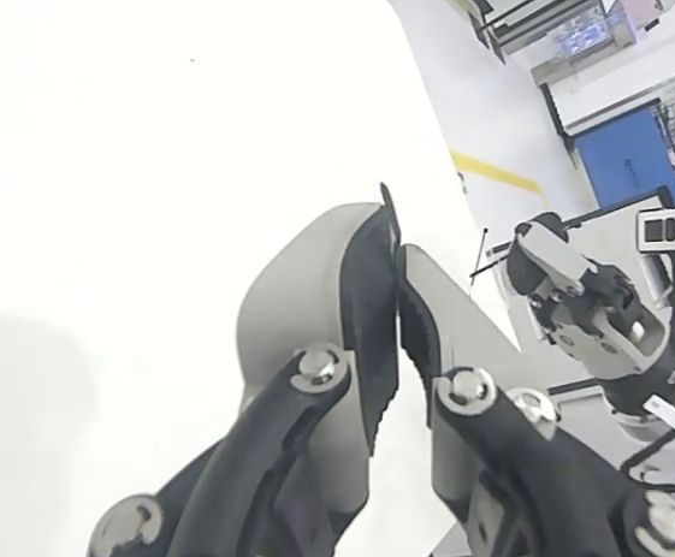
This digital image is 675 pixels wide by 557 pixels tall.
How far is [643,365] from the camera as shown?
0.328 meters

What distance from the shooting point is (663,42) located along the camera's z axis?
317.9cm

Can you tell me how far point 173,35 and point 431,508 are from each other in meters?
0.382

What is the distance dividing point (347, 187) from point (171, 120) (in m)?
0.179

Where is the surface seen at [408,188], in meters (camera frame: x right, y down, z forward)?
(0.078, -0.097, 0.574)

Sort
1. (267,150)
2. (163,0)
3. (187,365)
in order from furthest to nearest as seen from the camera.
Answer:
(267,150)
(163,0)
(187,365)

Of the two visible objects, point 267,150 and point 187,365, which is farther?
point 267,150

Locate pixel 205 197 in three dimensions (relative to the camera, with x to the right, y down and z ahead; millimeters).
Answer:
(-79, -49, 334)

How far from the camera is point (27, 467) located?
21.9 centimetres

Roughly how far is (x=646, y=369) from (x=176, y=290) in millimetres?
289

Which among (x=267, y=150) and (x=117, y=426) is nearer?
(x=117, y=426)

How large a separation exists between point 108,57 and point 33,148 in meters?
0.081

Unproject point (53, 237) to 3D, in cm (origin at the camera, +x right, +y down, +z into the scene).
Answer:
(-12.5, -1.9, 25.3)

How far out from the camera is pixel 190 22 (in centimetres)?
36.8

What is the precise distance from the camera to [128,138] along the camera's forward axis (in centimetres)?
30.0

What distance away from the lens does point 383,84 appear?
600 mm

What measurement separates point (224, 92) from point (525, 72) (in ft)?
14.222

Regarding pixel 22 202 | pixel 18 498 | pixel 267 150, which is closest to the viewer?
pixel 18 498

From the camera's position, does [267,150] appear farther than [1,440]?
Yes

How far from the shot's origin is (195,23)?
37.1 centimetres

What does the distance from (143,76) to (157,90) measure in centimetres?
1.0

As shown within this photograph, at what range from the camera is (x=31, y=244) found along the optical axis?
244 mm

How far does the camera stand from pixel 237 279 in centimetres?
33.6
